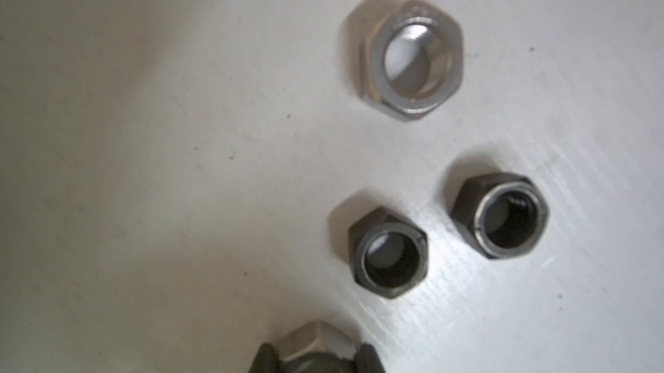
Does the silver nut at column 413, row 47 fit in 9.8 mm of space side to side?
No
